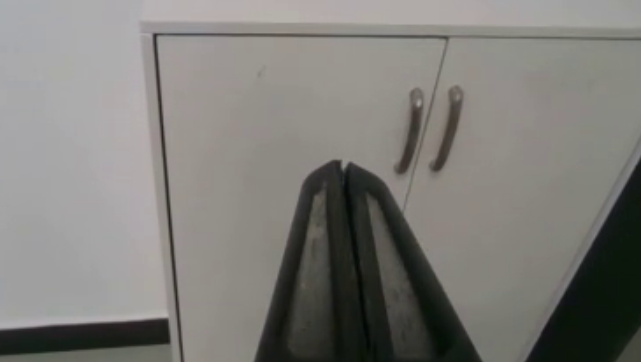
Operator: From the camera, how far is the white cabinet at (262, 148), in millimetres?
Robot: I'd estimate 424 mm.
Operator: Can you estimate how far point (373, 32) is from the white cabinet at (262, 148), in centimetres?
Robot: The distance is about 11.3 cm.
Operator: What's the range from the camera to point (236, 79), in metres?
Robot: 0.385 m from the camera.
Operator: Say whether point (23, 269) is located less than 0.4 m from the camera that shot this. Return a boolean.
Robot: False
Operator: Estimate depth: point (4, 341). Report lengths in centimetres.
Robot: 81.4 cm, roughly.
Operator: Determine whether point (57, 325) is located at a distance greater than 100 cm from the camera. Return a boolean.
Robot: False
